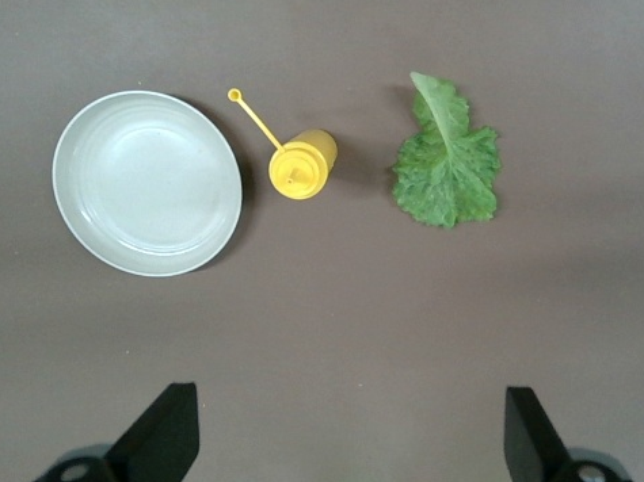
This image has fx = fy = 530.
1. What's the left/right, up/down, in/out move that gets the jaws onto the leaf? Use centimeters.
The TCP reaches the leaf after a tool-frame translation of 7.2 centimetres right, 5.9 centimetres up and 38.8 centimetres forward.
